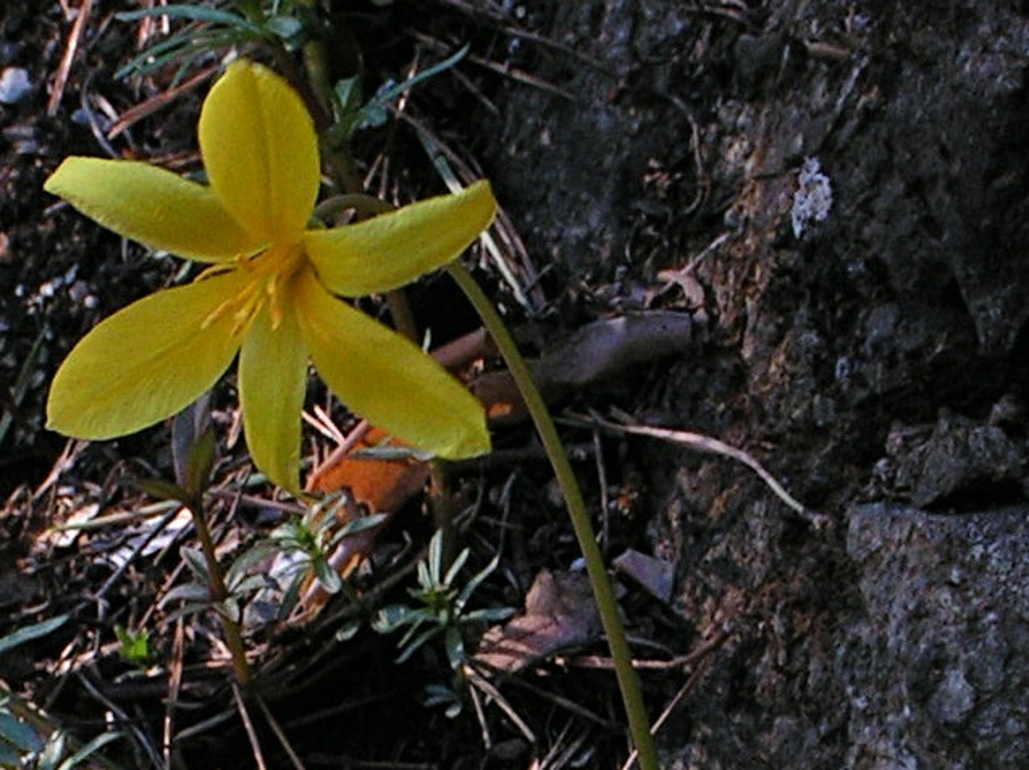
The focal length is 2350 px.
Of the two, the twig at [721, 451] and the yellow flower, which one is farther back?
the twig
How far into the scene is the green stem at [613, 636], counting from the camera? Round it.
31cm
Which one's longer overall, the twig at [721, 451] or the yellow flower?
the yellow flower
